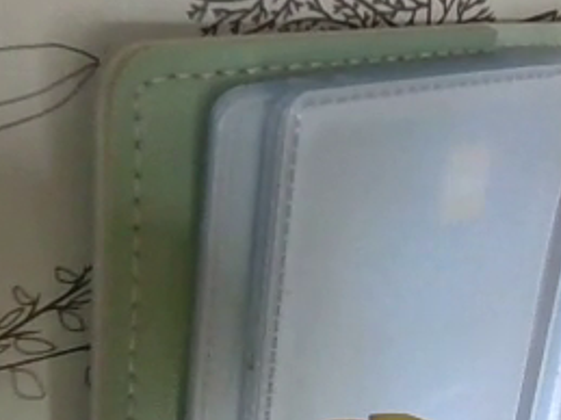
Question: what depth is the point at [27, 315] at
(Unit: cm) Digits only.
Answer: 9.5

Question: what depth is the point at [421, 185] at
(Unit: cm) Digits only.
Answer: 10.7

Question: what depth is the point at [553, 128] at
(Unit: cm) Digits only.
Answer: 11.8

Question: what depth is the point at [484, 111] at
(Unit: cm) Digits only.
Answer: 10.9

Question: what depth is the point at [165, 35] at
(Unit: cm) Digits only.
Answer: 9.1

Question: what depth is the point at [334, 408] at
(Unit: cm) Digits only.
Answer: 11.4

